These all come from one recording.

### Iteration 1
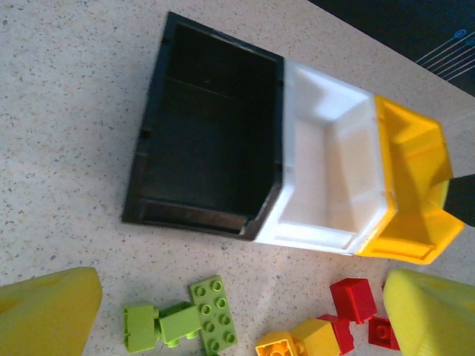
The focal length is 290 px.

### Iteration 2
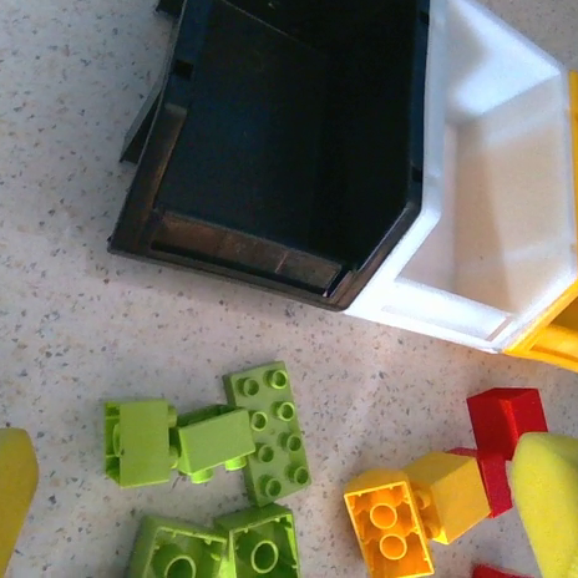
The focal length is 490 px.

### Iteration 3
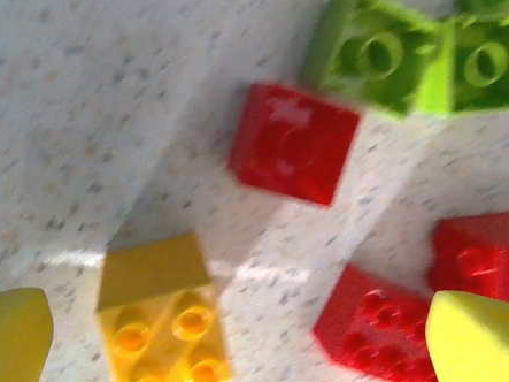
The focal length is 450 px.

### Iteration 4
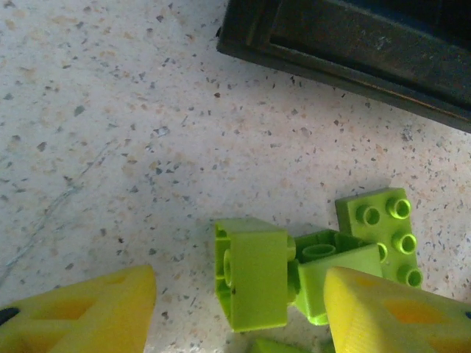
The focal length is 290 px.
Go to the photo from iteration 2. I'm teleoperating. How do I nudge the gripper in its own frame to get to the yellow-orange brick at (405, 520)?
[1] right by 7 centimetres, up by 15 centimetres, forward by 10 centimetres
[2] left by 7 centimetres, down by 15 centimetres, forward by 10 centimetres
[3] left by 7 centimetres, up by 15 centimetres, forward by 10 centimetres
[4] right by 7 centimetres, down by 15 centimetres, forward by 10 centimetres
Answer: 4
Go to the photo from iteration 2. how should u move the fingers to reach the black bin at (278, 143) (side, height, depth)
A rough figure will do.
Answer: Right by 0 centimetres, up by 2 centimetres, forward by 21 centimetres.
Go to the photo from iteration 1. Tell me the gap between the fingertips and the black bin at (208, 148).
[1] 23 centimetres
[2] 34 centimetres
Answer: 1
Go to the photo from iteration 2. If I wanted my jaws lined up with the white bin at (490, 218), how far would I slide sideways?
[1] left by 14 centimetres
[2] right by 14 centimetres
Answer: 2
